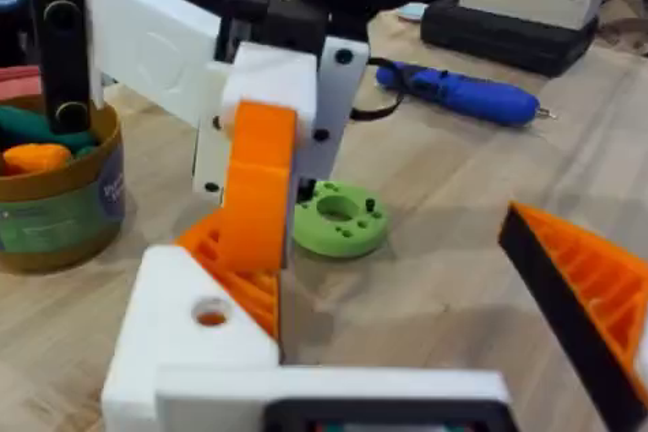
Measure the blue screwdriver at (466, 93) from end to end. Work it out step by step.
True size: about 22.8 cm
Edge pixels: (379, 69), (552, 117)
Size in pixels = sqrt((552 - 379)^2 + (117 - 69)^2) = 180 px
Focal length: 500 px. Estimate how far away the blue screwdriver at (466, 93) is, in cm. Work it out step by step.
Distance from the camera = focal length * true size / size in pixels = 500 * 22.8 / 180 = 63.3 cm
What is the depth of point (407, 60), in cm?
78.3
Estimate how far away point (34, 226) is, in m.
0.363
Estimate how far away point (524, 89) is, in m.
0.699
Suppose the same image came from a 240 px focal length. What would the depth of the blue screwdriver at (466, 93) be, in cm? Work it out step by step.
Distance from the camera = focal length * true size / size in pixels = 240 * 22.8 / 180 = 30.4 cm
